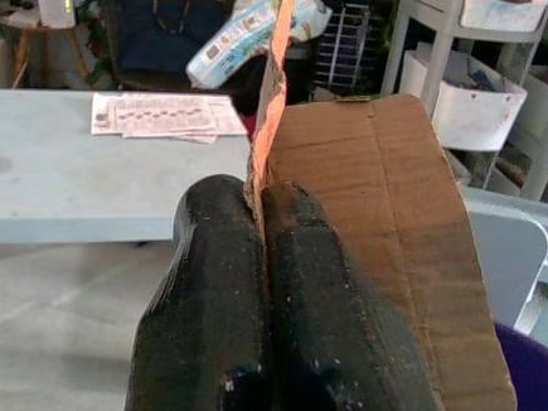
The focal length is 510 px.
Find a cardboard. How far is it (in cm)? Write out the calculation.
Position in the image: (369, 158)
Edges: (318, 104), (506, 365)
Span in pixels = sqrt((506 - 318)^2 + (365 - 104)^2) = 322 px
True span: about 8.8 cm
Distance from the camera = focal length * true span / span in pixels = 510 * 8.8 / 322 = 13.9 cm
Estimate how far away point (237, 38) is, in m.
1.405
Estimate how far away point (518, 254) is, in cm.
54.8
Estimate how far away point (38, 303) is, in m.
1.221
